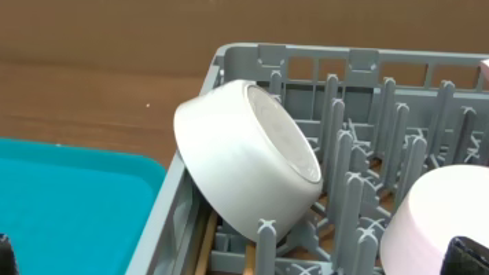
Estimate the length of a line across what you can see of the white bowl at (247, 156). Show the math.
Actual size: about 10.2 cm
Opposite edges: (206, 94), (293, 224)
Apparent size = sqrt((293 - 206)^2 + (224 - 94)^2) = 156 px
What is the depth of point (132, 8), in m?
0.629
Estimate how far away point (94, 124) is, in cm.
52.6
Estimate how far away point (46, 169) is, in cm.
43.5
